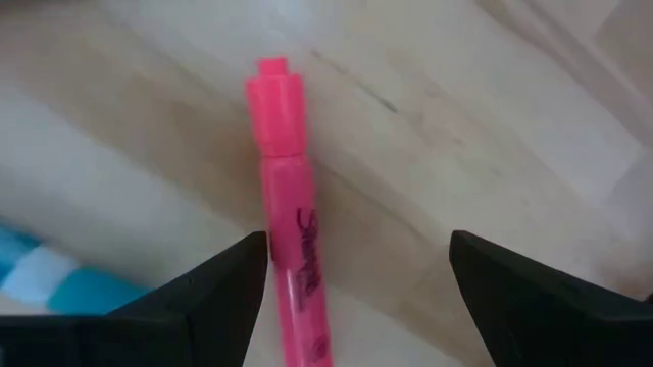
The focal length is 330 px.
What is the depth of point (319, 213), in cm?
12.1
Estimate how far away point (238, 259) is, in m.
0.083
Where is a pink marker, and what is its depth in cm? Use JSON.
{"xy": [288, 213], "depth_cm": 10.3}
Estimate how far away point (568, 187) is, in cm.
13.2
